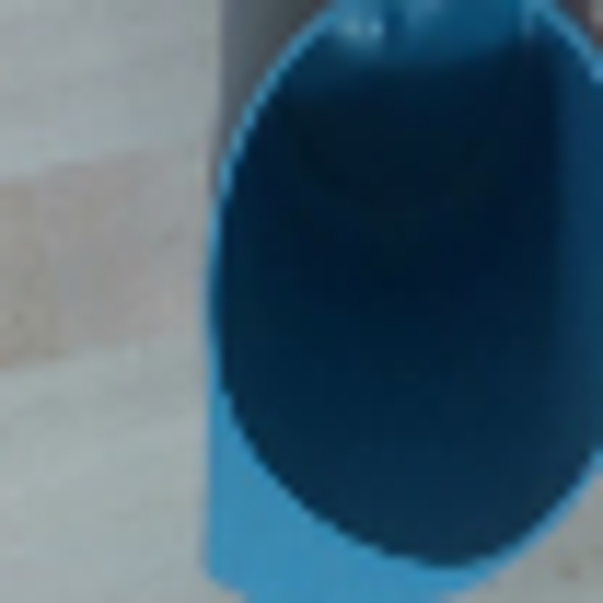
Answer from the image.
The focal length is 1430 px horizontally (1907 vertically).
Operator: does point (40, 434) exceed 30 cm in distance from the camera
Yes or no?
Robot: yes
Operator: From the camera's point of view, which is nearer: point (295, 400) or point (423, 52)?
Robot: point (295, 400)
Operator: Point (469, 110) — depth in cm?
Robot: around 34.1 cm
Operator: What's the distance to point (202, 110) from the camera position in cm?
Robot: around 33.3 cm
